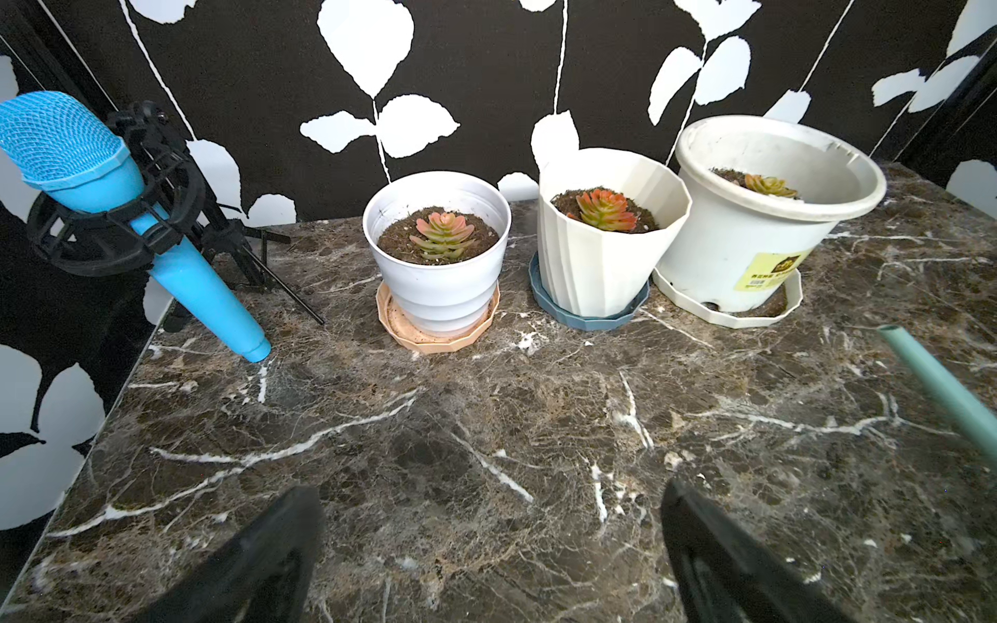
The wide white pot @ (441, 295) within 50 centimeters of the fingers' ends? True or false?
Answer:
True
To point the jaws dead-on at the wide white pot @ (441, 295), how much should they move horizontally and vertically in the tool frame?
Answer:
Left 4.1 centimeters and down 4.0 centimeters
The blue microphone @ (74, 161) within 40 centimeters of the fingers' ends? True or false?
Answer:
True
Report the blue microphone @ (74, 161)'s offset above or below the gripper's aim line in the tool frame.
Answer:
Up 6.6 centimeters
